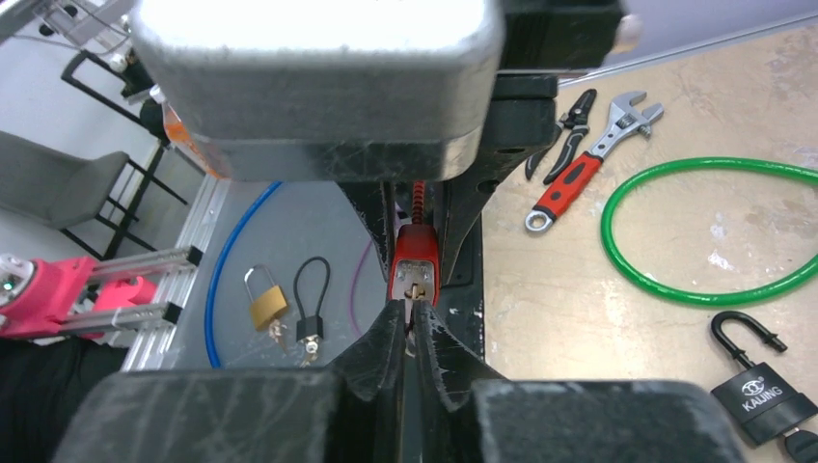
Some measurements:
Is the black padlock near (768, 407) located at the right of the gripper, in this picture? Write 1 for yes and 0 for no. 1
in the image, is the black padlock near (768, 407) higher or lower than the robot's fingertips lower
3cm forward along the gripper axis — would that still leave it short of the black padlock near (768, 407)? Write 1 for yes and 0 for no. 1
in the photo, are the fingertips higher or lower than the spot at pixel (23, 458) higher
